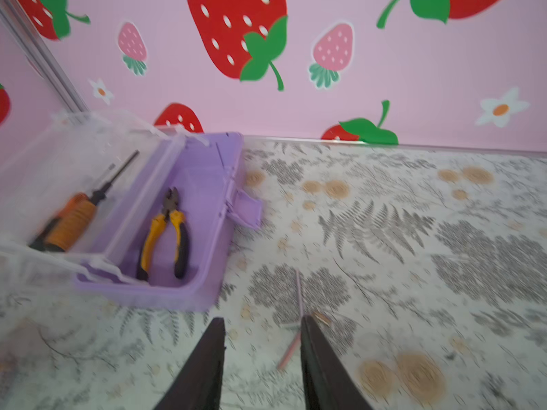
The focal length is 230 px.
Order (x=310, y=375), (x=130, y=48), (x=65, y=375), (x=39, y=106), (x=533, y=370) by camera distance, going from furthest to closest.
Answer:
1. (x=39, y=106)
2. (x=130, y=48)
3. (x=65, y=375)
4. (x=533, y=370)
5. (x=310, y=375)

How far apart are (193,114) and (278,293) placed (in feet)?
1.463

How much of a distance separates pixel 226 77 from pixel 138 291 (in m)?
0.403

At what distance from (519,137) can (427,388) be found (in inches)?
16.92

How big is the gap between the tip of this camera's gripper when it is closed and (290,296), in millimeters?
197

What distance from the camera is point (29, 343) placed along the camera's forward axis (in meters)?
0.271

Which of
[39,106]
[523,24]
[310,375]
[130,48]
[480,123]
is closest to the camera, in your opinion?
[310,375]

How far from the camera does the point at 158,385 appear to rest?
237 millimetres

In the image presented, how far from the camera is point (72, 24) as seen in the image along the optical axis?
455mm

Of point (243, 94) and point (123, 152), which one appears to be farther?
point (243, 94)

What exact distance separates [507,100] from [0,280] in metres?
0.831

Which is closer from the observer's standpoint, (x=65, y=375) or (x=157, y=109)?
(x=65, y=375)

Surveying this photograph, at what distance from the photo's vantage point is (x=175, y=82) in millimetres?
495

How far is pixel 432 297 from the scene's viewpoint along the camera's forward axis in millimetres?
269

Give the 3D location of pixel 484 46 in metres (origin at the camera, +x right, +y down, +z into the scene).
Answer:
(0.304, -0.214, 0.342)

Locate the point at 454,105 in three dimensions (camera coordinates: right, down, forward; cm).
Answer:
(30.5, -15.8, 40.1)

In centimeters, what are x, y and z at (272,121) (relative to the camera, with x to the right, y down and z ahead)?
(-0.4, -17.3, 50.4)

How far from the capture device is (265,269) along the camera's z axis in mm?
307

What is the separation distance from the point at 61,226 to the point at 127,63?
40.4 cm

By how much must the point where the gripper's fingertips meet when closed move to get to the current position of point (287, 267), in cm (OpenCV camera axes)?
(2.3, 2.8, 21.1)

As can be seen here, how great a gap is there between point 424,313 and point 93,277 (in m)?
0.360

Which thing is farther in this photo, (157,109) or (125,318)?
(157,109)

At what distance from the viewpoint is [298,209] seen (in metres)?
0.366

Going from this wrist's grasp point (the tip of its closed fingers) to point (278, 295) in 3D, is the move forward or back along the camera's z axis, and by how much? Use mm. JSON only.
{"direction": "forward", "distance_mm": 189}

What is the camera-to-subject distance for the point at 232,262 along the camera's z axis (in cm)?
31.9

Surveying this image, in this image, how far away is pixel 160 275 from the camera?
0.314 m

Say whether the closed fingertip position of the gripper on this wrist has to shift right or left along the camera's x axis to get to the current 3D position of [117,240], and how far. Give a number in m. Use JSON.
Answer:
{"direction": "left", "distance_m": 0.160}
